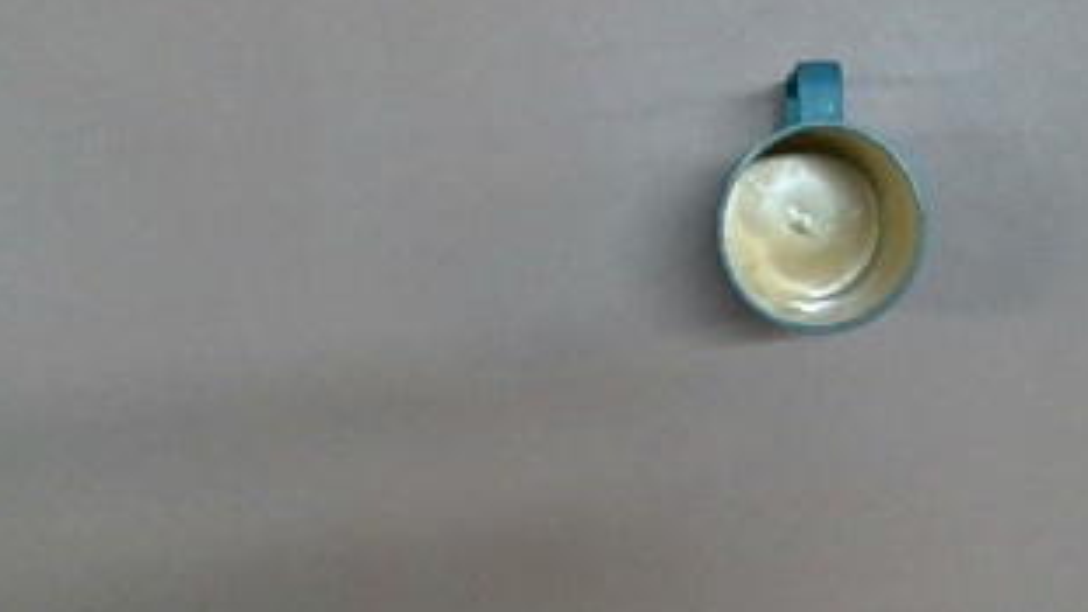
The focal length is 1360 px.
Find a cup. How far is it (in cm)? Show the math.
Location: (820, 222)
Edges: (768, 320), (873, 138)
Size in pixels = √((873 − 768)² + (320 − 138)²) = 210 px
Physical size ≈ 9.0 cm
Depth = focal length × physical size ÷ size in pixels = 1360 × 9.0 ÷ 210 = 58.3 cm
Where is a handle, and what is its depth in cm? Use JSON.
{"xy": [813, 85], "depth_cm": 57.9}
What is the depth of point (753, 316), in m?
0.627
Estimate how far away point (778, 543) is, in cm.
63.6
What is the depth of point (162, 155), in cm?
62.4
